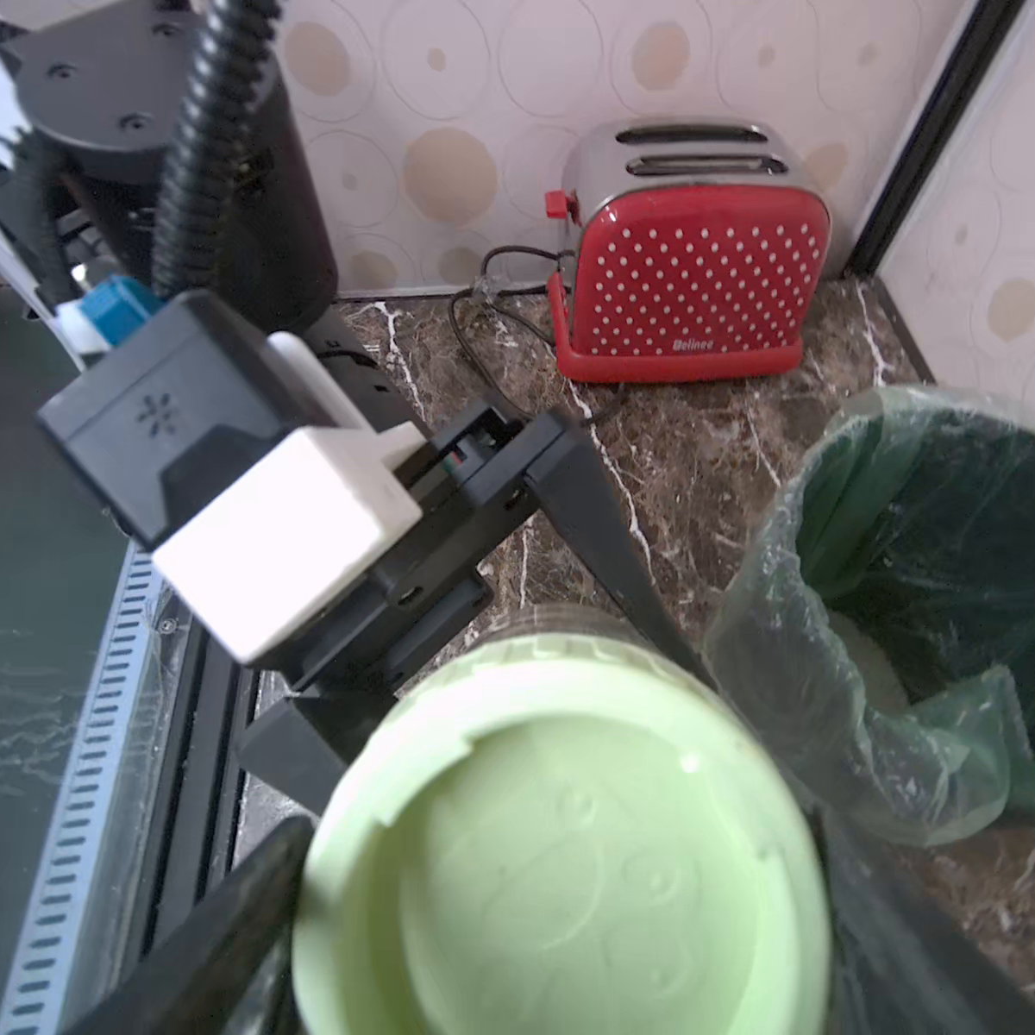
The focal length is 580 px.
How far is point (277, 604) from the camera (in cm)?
8.6
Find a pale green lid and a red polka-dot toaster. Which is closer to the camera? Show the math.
Pale green lid: pixel (561, 864), depth ≈ 8.9 cm
Red polka-dot toaster: pixel (694, 213), depth ≈ 50.9 cm
Depths: 8.9 < 50.9
Closer to the camera: pale green lid
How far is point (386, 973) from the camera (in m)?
0.088
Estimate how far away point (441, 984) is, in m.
0.091
